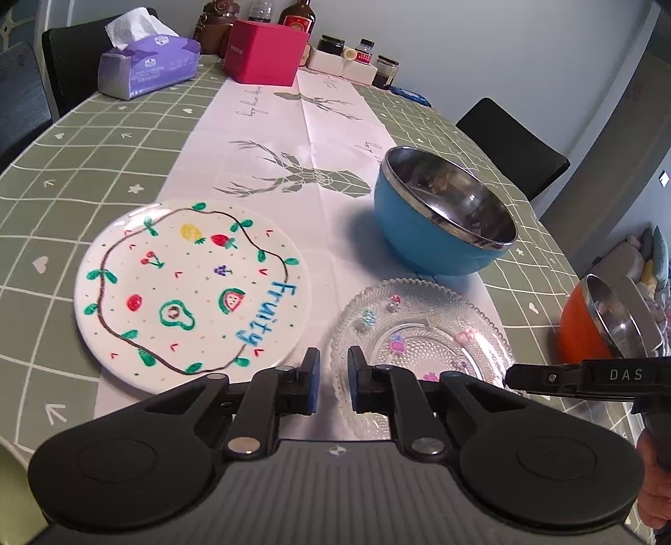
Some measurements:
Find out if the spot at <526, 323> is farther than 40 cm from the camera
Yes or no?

no

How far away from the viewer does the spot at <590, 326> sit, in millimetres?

Approximately 206 mm.

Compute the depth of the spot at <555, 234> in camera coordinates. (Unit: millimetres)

That's 2160 mm.

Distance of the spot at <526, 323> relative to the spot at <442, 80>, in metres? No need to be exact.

I'd say 0.93 m.

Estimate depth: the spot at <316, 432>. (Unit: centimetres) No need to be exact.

Around 15 cm.

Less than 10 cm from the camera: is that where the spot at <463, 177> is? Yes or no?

no

